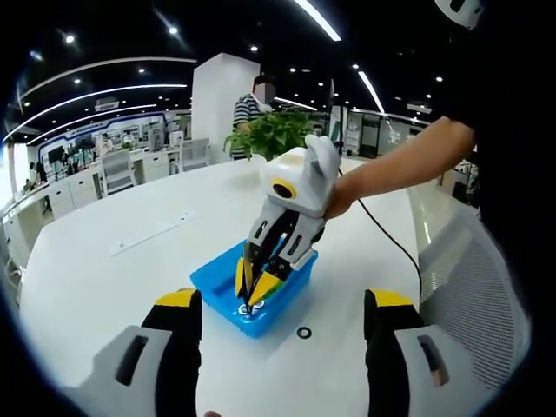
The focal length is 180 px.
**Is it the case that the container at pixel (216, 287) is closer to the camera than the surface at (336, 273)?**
Yes.

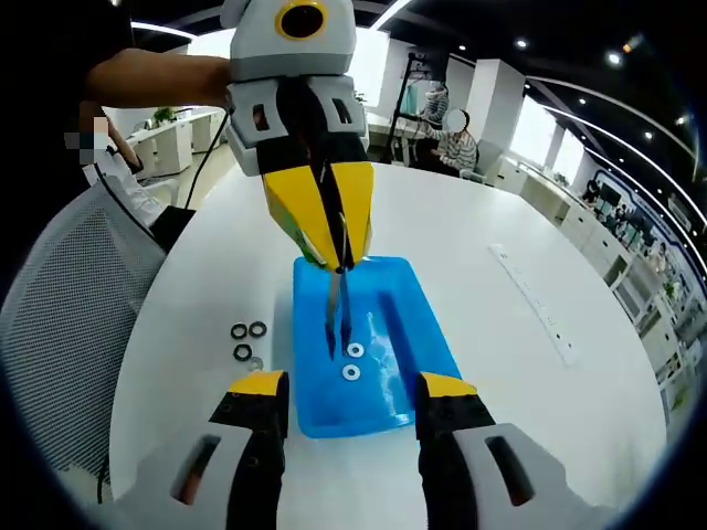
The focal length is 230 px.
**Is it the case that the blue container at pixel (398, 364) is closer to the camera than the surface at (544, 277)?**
Yes.

